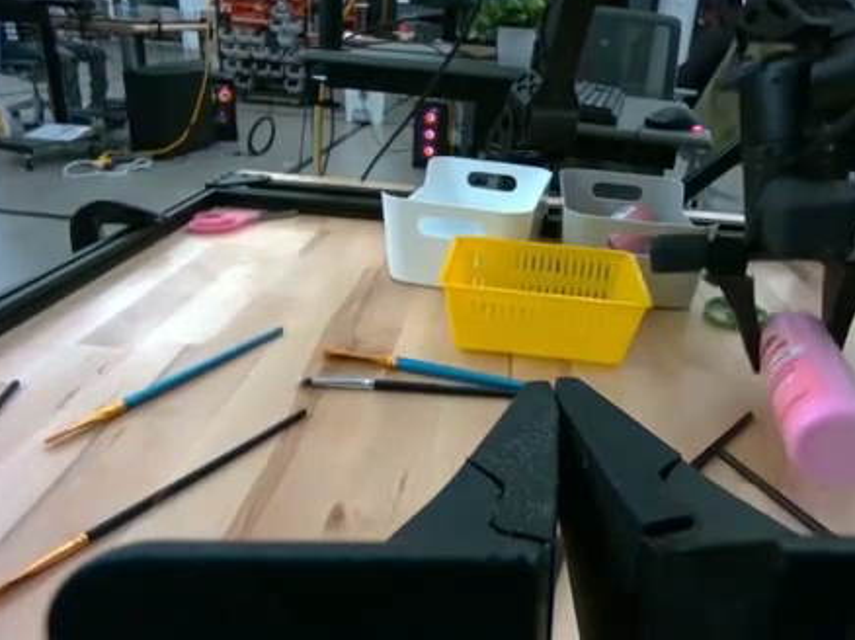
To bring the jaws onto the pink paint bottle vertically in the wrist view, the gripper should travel 5 inches down.
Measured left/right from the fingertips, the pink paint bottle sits 7 inches right.
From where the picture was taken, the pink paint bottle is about 13 inches away.
